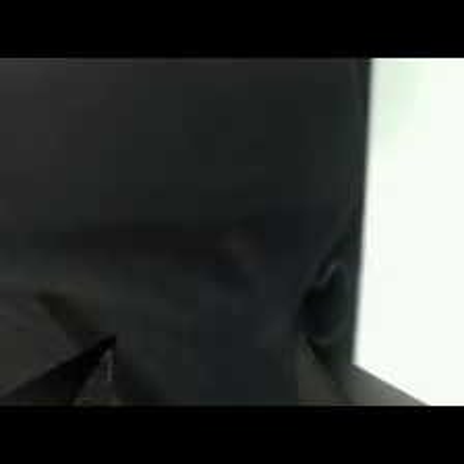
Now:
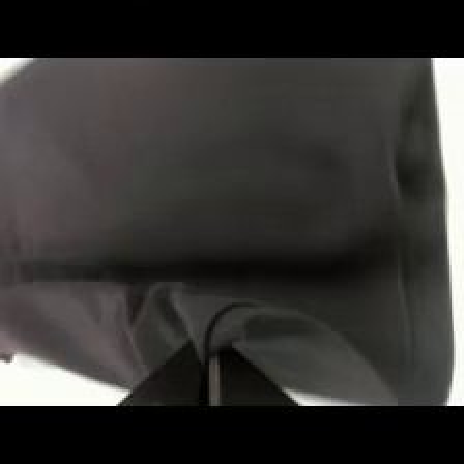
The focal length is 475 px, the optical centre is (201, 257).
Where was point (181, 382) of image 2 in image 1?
on the gripper
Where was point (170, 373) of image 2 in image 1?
on the gripper
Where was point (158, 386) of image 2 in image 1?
on the gripper
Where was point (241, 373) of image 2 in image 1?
on the gripper
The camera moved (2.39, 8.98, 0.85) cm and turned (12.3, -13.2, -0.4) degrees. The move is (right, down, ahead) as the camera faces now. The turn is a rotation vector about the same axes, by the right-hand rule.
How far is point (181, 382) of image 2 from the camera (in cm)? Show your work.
Match in image 1: it moves with the camera, so can't triangulate
Depth: about 14.6 cm
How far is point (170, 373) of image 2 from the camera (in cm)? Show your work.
Match in image 1: it moves with the camera, so can't triangulate
Depth: about 15.2 cm
